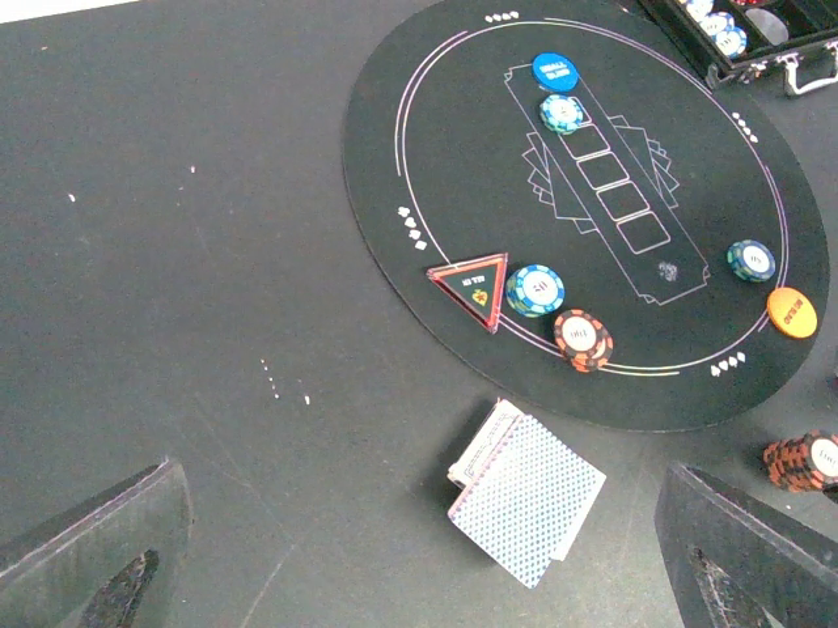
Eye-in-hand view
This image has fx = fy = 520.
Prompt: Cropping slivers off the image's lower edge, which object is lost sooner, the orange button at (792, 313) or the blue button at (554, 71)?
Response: The orange button

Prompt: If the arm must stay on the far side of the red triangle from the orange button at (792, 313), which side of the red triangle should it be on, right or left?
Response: Left

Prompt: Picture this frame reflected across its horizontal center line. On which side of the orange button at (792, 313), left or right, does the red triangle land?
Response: Left

